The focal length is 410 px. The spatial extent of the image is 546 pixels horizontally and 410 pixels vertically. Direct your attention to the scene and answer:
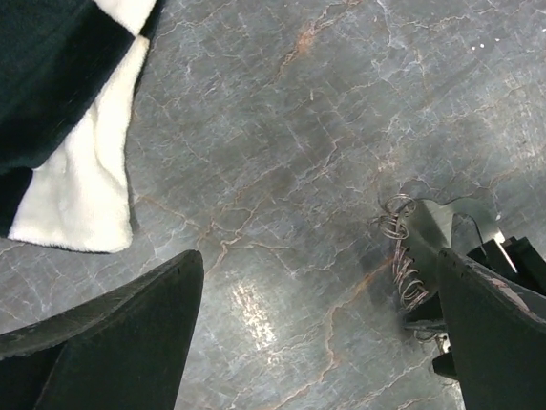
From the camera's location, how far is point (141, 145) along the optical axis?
0.28 metres

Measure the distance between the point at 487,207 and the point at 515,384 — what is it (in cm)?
25.4

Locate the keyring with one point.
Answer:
(407, 273)

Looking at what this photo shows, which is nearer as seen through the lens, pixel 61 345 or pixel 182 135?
pixel 61 345

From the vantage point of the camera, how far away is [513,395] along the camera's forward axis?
0.276 feet

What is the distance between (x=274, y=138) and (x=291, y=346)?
0.15 m

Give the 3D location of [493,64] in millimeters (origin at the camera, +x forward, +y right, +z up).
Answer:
(294, 167, 107)

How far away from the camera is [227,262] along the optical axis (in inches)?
11.67

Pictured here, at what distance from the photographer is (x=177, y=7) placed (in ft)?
0.91

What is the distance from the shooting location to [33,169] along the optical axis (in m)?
0.27

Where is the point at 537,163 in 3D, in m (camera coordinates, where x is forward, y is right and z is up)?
(0.305, 0.211, 0.033)

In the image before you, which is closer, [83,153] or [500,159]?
[83,153]

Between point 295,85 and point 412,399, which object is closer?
point 295,85

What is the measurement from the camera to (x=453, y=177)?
30.1 cm

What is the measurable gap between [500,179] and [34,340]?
0.32m

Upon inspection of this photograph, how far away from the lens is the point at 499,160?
0.30 metres

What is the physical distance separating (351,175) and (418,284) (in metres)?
0.10

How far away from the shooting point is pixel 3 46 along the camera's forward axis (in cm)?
20.9
